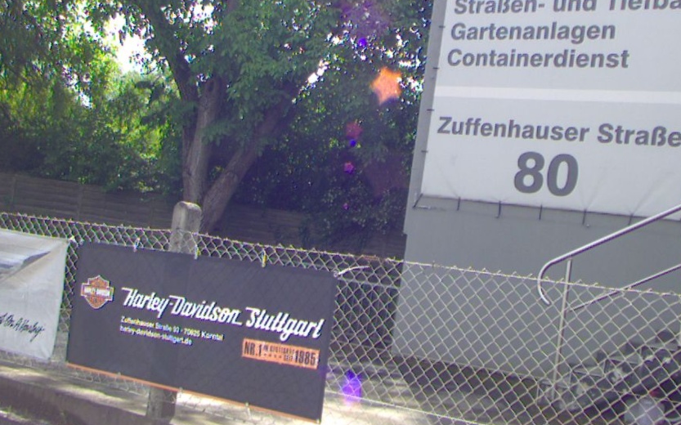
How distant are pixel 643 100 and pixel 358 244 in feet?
29.0

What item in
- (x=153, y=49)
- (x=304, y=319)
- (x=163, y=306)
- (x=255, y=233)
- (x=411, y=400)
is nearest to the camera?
(x=304, y=319)

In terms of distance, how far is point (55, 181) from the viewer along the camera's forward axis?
2044cm

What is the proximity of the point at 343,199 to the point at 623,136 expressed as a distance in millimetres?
8794

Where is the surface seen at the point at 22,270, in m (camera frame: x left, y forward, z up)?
(2.18, 5.51, -0.39)

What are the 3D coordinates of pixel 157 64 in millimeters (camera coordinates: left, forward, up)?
(3707, 16483, 2873)

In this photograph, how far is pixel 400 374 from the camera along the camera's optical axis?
27.6 feet

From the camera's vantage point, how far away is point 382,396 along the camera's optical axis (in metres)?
7.21

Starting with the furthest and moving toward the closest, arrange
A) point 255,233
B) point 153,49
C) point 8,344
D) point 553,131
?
1. point 255,233
2. point 153,49
3. point 553,131
4. point 8,344

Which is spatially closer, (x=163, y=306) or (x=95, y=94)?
(x=163, y=306)

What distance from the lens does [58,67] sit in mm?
22156

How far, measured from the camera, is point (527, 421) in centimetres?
677

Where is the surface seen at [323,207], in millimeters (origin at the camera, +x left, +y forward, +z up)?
(367, 17471, 105)

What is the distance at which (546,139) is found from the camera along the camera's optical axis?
920 cm

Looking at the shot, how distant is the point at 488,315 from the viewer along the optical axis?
9301 millimetres

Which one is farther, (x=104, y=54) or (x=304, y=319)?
(x=104, y=54)

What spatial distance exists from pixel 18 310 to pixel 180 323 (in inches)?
58.1

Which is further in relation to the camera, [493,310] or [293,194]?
[293,194]

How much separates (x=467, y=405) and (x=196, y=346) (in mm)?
3223

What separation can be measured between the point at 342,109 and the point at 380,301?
410cm

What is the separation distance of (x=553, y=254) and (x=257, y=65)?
7.13 m

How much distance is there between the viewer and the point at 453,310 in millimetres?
9504

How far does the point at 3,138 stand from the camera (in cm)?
2183
